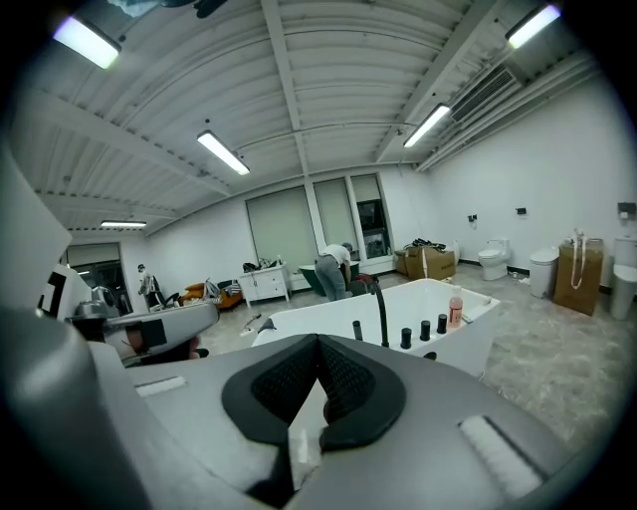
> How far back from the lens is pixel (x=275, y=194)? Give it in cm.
I'd estimate 338.2 centimetres.
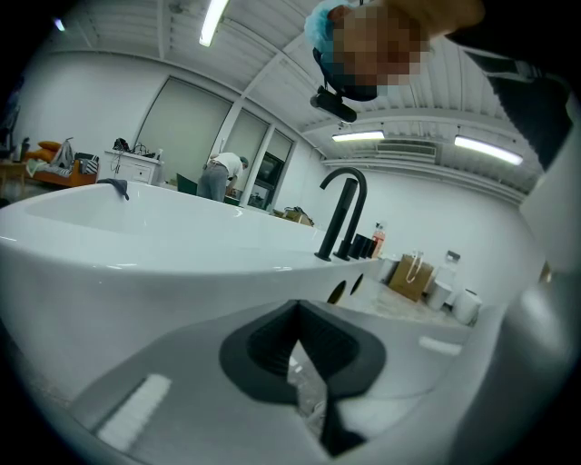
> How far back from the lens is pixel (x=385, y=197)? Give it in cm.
I'd estimate 281.1 centimetres.
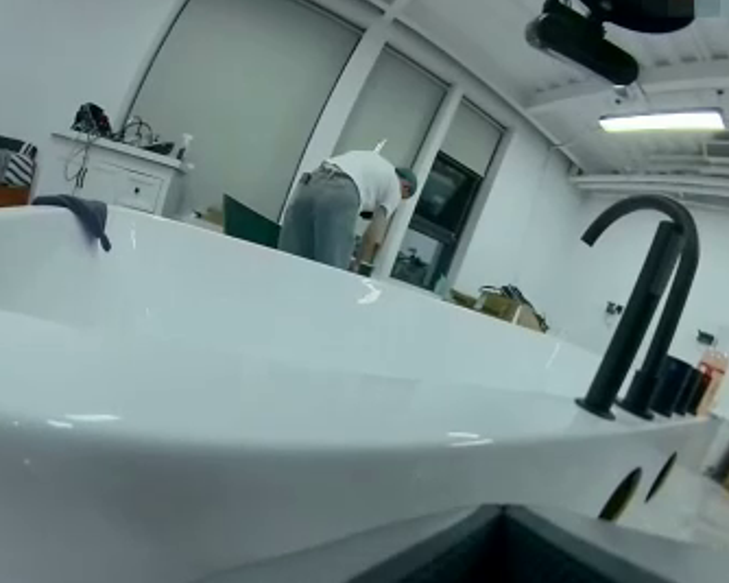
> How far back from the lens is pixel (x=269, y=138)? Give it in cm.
I'd estimate 291.3 centimetres.
